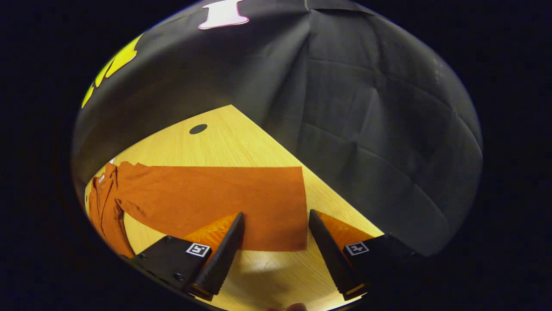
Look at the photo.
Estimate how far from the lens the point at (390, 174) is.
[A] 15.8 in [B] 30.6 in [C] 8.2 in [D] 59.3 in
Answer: A
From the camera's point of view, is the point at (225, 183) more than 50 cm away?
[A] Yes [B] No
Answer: B
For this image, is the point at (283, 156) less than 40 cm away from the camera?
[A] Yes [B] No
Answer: A
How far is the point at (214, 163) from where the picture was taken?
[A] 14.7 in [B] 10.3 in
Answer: B
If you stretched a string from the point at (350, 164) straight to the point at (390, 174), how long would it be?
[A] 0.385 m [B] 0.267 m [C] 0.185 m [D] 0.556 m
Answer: C
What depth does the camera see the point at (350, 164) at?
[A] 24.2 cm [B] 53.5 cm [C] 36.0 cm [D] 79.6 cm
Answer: B
